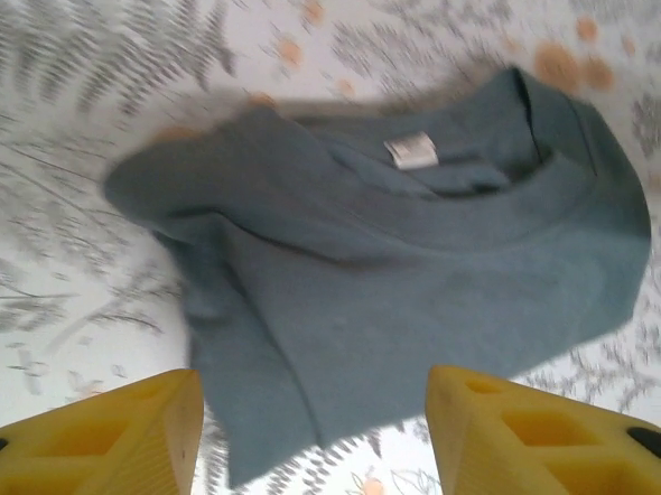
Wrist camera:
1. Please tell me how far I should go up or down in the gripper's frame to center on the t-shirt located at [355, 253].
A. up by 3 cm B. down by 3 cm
B. down by 3 cm
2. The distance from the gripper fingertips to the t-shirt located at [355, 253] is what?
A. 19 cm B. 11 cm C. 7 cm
B. 11 cm
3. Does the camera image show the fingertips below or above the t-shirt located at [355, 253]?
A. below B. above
A. below
